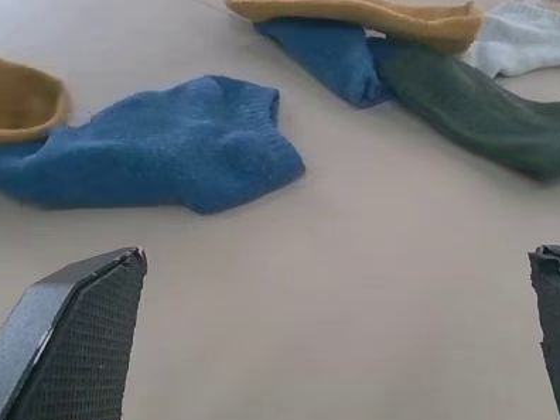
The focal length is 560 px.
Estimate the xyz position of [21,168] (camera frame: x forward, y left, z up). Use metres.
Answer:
(0.247, 0.114, 0.018)

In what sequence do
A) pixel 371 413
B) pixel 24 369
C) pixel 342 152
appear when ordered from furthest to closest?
pixel 342 152 > pixel 371 413 > pixel 24 369

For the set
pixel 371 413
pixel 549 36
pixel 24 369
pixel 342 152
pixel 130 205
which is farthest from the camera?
pixel 549 36

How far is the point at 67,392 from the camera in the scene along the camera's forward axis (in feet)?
0.225

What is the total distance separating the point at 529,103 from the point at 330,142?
0.414ft

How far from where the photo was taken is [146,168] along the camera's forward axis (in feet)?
0.821

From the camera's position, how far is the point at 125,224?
24.6 centimetres

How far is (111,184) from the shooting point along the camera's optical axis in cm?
24.9

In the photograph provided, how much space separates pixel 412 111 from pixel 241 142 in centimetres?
12.0

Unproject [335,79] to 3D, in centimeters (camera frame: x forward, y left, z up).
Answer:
(34.2, -3.4, 8.0)

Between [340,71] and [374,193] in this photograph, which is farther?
[340,71]

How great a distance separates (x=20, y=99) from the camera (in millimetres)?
287

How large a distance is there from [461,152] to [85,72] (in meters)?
0.225

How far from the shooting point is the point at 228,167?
263 mm

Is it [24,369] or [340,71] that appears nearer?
[24,369]

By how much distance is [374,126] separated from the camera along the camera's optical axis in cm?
32.0

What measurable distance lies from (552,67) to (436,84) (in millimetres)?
123

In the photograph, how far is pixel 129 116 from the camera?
0.273m

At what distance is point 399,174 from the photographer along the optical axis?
28.9 cm

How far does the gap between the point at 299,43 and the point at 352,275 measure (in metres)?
0.190

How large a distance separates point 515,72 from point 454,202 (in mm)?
151

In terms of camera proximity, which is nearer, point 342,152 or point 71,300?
point 71,300

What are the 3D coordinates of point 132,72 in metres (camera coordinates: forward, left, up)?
(0.340, 0.090, 0.083)
